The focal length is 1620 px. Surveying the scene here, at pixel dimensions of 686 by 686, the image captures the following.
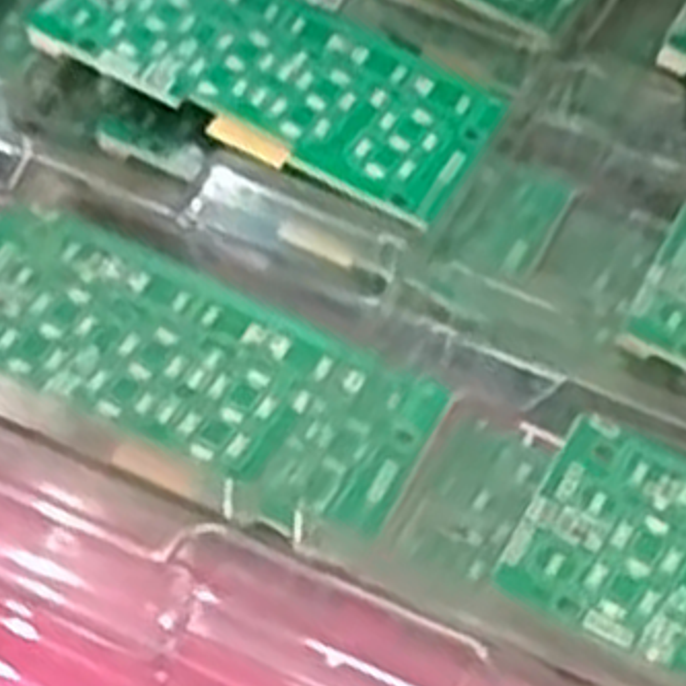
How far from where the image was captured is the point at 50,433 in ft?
0.97

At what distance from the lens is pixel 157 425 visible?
29.9 centimetres

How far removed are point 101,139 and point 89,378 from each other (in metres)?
0.07

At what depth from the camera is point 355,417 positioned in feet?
0.98

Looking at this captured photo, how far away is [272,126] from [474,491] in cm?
8.6

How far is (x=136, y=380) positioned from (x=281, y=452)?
0.03 meters

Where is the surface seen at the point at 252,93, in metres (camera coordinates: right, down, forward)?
(-0.019, -0.051, 0.340)

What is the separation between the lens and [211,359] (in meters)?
0.31

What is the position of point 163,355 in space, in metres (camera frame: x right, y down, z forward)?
(-0.034, 0.002, 0.309)

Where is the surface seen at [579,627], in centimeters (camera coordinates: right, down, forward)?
(4.1, 4.9, 27.5)

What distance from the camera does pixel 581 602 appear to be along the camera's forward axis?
27.7 centimetres

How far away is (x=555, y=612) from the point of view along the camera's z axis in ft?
0.91

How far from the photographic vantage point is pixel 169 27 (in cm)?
34.7

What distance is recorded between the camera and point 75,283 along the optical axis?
0.32 m

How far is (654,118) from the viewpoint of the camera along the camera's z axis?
0.35m
